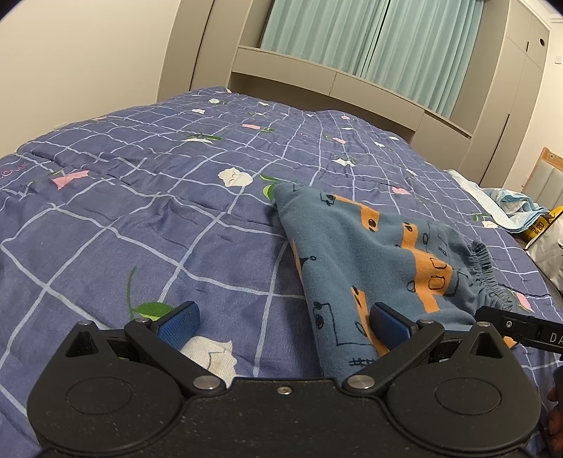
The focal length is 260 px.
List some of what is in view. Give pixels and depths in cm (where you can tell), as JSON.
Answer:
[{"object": "pants", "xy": [380, 254], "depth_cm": 17.3}, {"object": "wall", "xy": [88, 63]}]

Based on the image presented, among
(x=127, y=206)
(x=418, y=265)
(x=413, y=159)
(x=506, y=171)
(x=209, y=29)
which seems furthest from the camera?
(x=506, y=171)

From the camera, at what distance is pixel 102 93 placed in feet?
3.365

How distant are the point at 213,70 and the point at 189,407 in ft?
6.454

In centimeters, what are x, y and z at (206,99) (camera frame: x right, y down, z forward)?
(-28.2, -51.1, 80.0)

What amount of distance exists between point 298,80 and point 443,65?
1390mm

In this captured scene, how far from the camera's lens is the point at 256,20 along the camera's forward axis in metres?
1.454

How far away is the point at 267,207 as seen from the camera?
0.873 ft

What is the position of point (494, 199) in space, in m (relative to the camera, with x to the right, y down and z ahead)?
(0.972, -0.213, 0.932)

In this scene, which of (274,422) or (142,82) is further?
(142,82)

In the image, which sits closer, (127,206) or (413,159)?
(127,206)

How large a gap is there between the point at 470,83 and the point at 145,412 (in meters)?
2.654

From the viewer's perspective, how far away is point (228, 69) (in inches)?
58.71

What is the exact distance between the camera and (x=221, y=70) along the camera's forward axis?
149.1 cm

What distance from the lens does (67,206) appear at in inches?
6.60

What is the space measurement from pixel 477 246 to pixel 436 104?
2318 mm

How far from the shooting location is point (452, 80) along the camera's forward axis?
65.68 inches

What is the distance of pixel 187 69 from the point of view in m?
1.485
